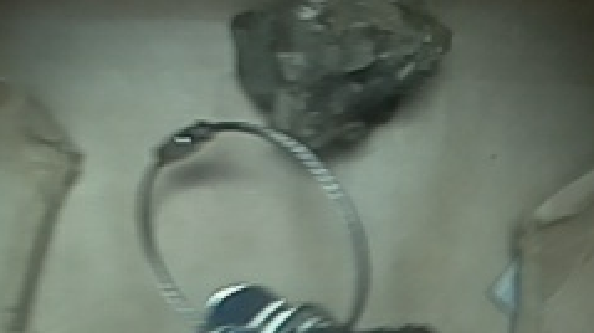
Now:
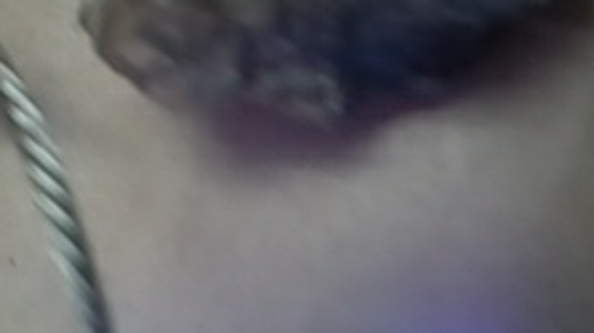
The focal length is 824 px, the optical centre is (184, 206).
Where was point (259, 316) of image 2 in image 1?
[342, 227]
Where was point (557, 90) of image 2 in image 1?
[430, 103]
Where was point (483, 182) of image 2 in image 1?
[413, 147]
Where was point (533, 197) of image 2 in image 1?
[434, 147]
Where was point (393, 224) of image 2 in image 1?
[384, 173]
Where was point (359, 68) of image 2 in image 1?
[368, 117]
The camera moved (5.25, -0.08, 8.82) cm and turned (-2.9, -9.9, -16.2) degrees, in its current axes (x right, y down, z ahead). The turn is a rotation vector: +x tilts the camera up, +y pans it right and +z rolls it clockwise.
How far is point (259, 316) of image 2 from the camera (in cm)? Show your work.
Same point in image 1: (342, 227)
Lens distortion: small
Corrected for the turn = (342, 227) rotated by (2.9, 9.9, 16.2) degrees = (487, 252)
Shift in x = 487 − 259 = 228 px
Pixels from centre = 487 − 184 = 303 px
Depth = (focal length × move right − pixels from centre × move ahead) ÷ shift = (824 × 5.25 − 303 × 8.82) ÷ 228 = (4326 − 2672.46) ÷ 228 = 1653.54 ÷ 228 = 7.3 cm
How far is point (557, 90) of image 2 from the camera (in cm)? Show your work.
Same point in image 1: (430, 103)
Lens distortion: too large to triangulate
Depth by eye ≈ 6.8 cm
